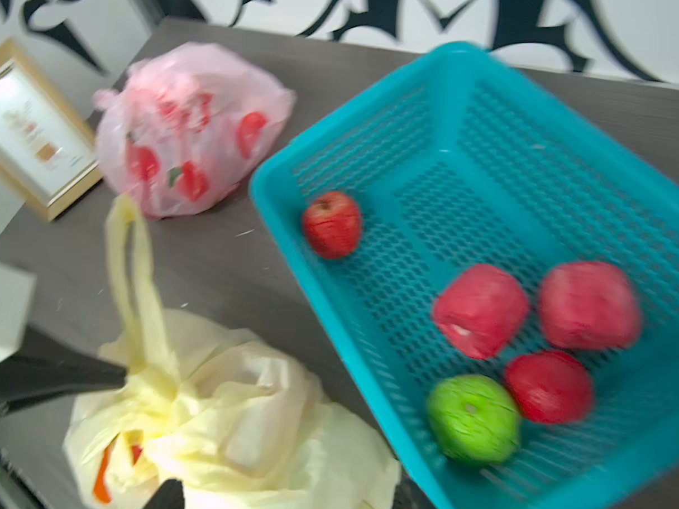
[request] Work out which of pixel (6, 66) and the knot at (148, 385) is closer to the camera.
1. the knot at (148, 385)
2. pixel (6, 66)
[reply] 1. the knot at (148, 385)
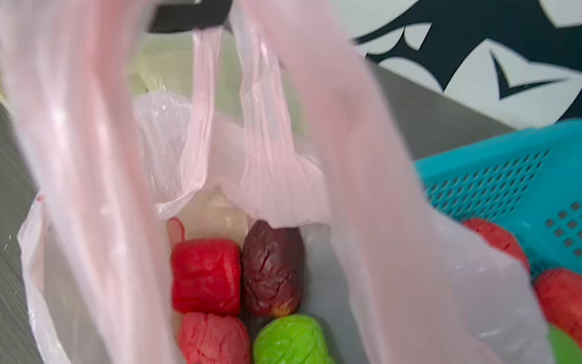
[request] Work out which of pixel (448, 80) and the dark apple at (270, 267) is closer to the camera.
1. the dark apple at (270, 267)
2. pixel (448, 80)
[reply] 1. the dark apple at (270, 267)
